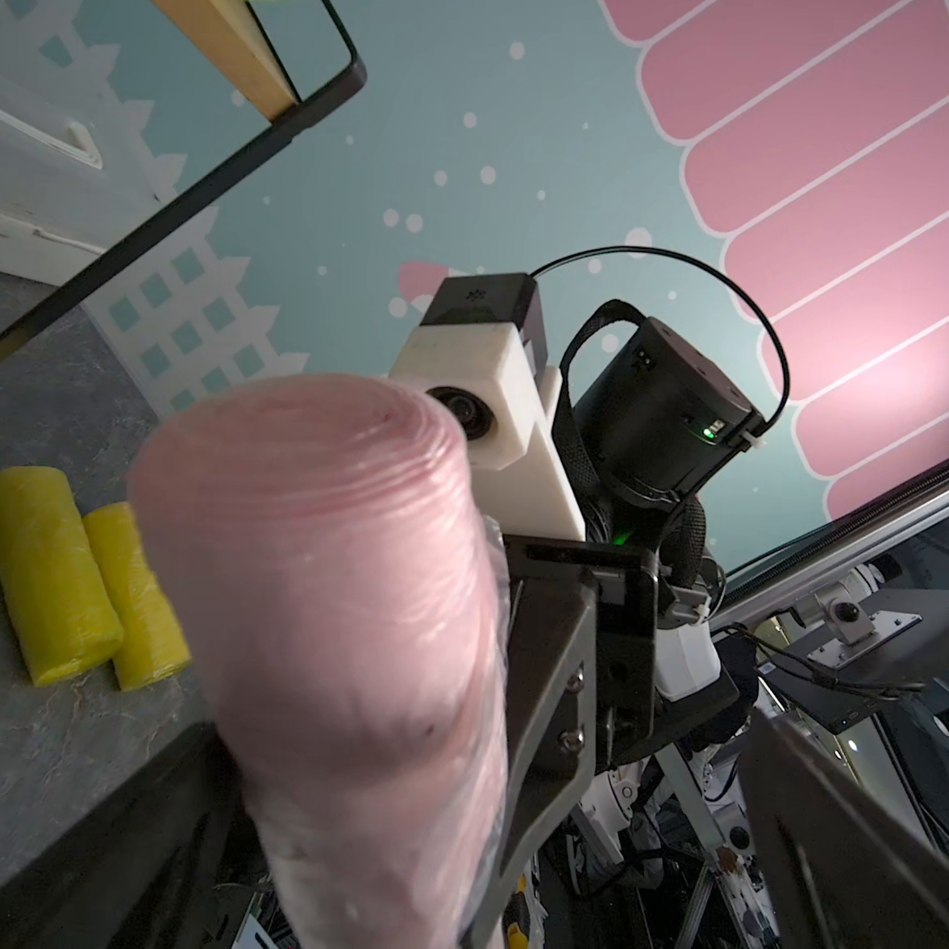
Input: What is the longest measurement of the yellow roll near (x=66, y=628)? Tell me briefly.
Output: Around 13.4 cm long.
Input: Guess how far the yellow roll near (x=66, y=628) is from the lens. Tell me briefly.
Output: 33.6 cm, roughly.
